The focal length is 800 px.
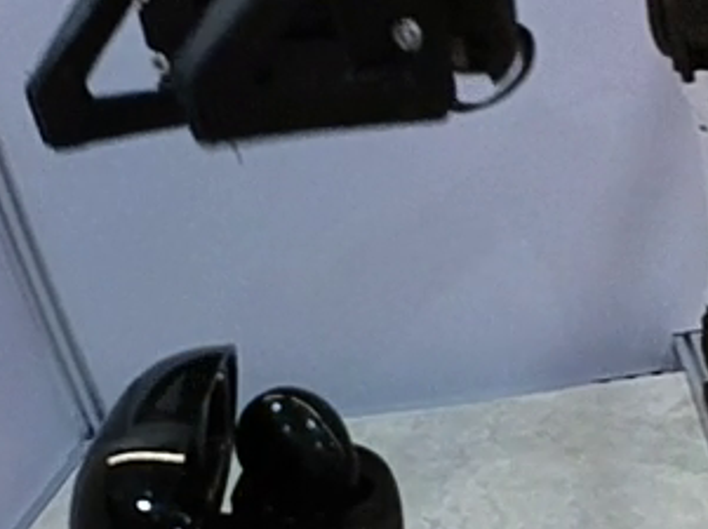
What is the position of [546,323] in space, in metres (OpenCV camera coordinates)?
(0.211, 0.064, 0.857)

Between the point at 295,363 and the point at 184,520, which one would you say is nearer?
the point at 184,520

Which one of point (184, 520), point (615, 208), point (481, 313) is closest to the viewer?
point (184, 520)

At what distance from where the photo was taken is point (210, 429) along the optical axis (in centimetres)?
9.8

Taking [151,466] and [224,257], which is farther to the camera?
[224,257]

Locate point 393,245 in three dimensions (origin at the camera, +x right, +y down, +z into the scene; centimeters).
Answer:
(4.3, -2.0, 85.6)

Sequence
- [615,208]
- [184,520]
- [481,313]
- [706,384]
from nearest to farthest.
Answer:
[184,520]
[706,384]
[615,208]
[481,313]

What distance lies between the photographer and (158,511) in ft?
0.26

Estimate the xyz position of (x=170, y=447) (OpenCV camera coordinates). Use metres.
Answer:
(-0.021, 0.021, 0.089)

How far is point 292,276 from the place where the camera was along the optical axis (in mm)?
893

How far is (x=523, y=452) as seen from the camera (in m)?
0.73

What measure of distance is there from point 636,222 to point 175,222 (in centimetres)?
50.7

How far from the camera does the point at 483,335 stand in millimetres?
876

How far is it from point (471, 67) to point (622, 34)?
0.60m

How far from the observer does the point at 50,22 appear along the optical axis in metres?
0.83

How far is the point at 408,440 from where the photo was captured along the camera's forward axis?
80.2 centimetres

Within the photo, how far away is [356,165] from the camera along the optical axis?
0.83 metres

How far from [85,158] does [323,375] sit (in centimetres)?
37.7

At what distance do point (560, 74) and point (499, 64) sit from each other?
1.973 feet

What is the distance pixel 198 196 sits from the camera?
0.88m

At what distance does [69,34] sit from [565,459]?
65.0 centimetres

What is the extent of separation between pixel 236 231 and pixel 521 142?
1.072 feet
